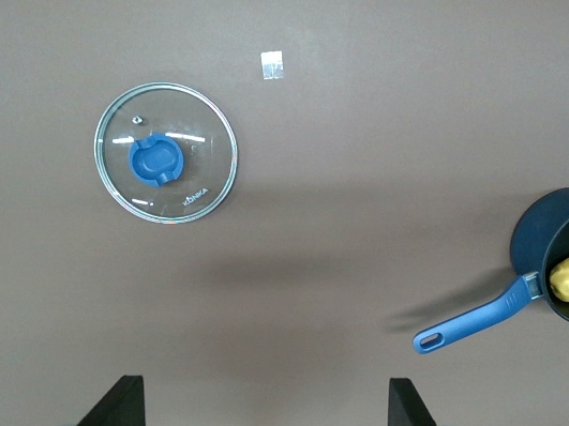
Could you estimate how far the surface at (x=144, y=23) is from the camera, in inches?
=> 19.0 inches
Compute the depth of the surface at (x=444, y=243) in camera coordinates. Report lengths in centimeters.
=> 55.3 centimeters
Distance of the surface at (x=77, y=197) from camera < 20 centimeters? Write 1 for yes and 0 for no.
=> 0
